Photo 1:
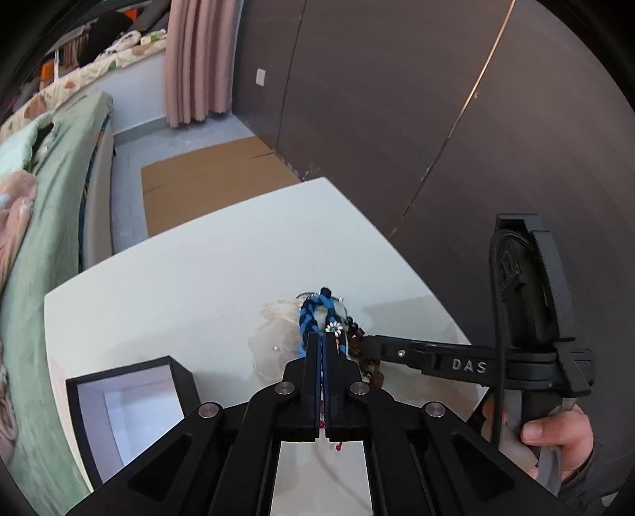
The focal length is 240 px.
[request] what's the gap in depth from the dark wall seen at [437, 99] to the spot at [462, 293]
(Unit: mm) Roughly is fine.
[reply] 179
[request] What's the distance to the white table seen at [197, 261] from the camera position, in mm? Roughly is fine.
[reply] 235
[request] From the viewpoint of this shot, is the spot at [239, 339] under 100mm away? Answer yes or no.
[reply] no
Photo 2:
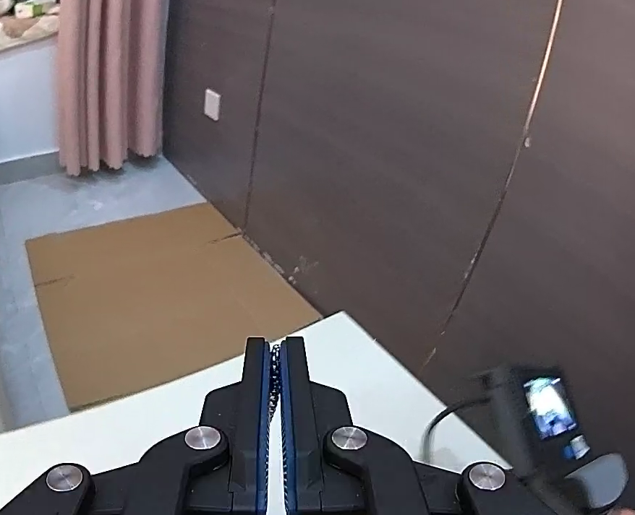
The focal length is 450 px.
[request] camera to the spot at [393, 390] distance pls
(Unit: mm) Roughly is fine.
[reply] 471
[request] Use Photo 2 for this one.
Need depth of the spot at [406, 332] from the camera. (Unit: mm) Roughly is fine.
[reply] 967
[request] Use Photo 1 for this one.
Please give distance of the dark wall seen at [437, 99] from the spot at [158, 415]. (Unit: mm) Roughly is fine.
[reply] 726
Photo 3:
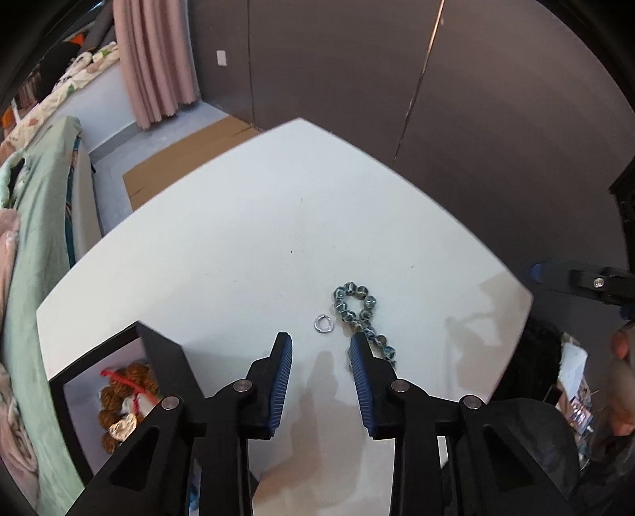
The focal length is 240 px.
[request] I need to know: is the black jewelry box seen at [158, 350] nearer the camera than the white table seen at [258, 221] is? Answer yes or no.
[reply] yes
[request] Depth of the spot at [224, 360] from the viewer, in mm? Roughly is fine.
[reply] 152
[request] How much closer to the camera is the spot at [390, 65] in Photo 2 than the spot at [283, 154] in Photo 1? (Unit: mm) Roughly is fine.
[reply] 229
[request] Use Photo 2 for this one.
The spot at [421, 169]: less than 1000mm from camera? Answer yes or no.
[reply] yes
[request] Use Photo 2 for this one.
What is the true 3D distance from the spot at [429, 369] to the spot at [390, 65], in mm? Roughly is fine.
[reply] 639
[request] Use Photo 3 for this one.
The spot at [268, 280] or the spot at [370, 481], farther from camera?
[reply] spot at [268, 280]
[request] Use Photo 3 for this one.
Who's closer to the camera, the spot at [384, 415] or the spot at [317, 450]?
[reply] spot at [384, 415]
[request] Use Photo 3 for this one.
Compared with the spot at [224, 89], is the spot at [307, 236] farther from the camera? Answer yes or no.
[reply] no
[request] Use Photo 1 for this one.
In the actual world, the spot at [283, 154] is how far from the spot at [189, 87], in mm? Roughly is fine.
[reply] 753
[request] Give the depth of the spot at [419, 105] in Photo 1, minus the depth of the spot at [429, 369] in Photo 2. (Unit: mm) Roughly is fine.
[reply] -476
